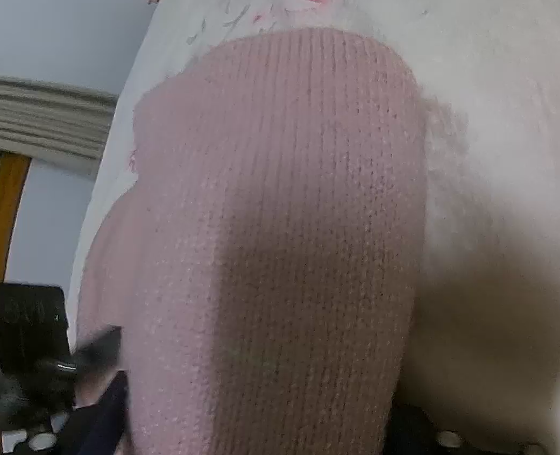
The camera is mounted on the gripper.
Query: Does the spot at pixel [164, 59] fall at a range of less than 300 millimetres from the camera?
a. No
b. Yes
Result: a
Query: What's the camera-distance offset of the spot at pixel [139, 74] beyond the spot at pixel [485, 139]?
a. 317 millimetres
b. 669 millimetres
Result: b
Query: Is the spot at pixel [422, 41] more distant from the camera than 200 millimetres?
a. Yes
b. No
Result: b
Query: Find the depth of the spot at pixel [454, 155].
a. 214 millimetres
b. 428 millimetres
c. 54 millimetres
d. 107 millimetres
Result: d
Query: i need the depth for the spot at pixel [85, 154]
a. 2120 millimetres
b. 1136 millimetres
c. 326 millimetres
d. 608 millimetres
Result: b
